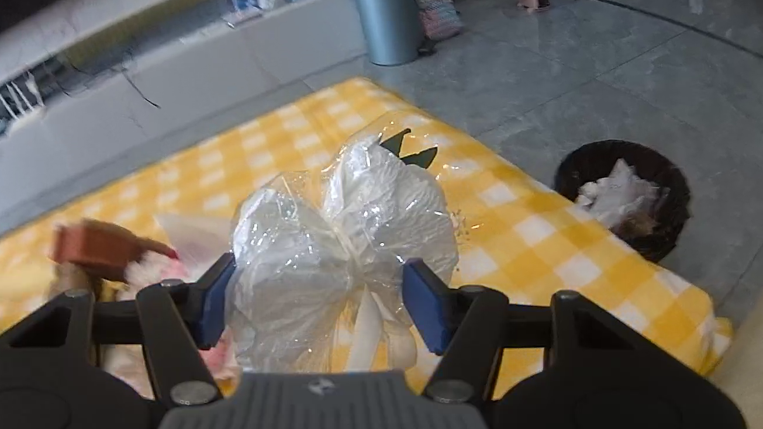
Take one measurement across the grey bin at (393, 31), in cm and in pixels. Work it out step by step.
Physical size ≈ 22.6 cm
Edge pixels: (360, 18), (417, 6)
Size in pixels = √((417 - 360)² + (18 - 6)²) = 58 px
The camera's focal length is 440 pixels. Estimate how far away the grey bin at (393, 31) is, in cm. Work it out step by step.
Depth = focal length · physical size / size in pixels = 440 · 22.6 / 58 = 171.4 cm
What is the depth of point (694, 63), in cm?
115.6
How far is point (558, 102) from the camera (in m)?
1.197
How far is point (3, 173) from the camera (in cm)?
149.7
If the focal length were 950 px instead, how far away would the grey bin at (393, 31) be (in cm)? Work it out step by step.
Depth = focal length · physical size / size in pixels = 950 · 22.6 / 58 = 370.2 cm
